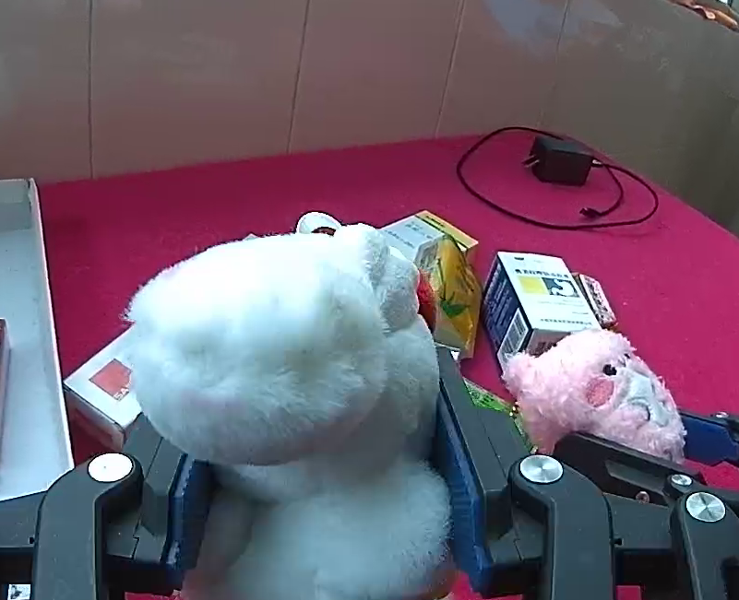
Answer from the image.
**Question:** How far does the spot at 484,21 lie from the point of view of this shot? In cm, please.
**Answer:** 59.8

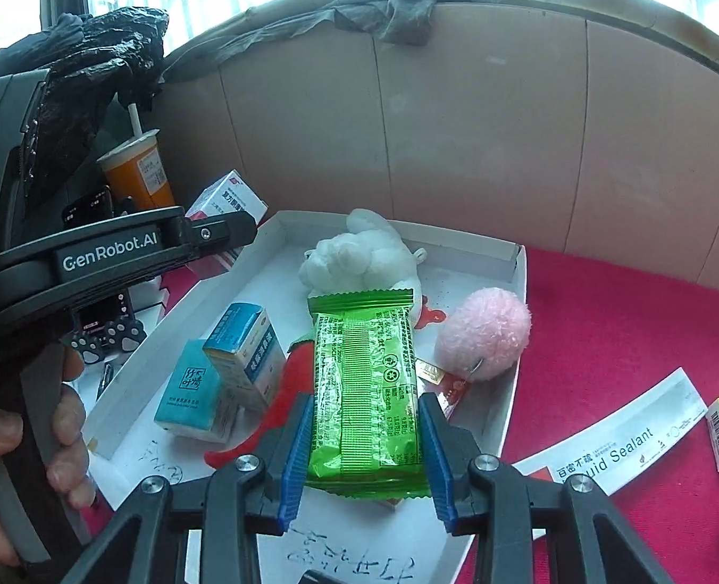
**Question:** How far does the spot at 179,351 lie from the point of view of this shot? In cm, please.
**Answer:** 25.2

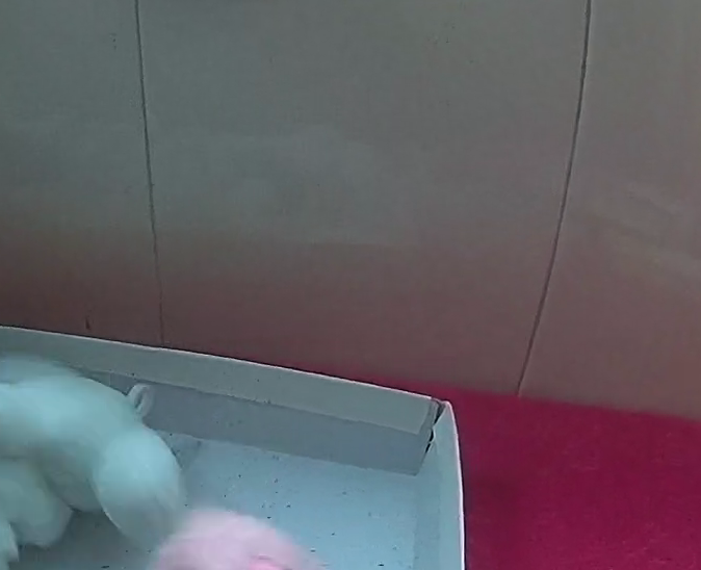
**Question:** How far does the spot at 695,182 lie from the point of view of this shot? In cm, please.
**Answer:** 28.9

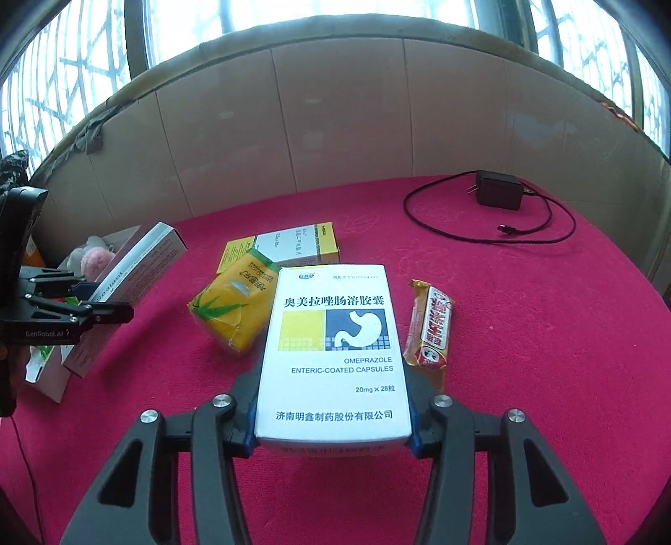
**Question:** How far does the spot at 435,275 lie from the point of view of this shot? In cm, please.
**Answer:** 21.6

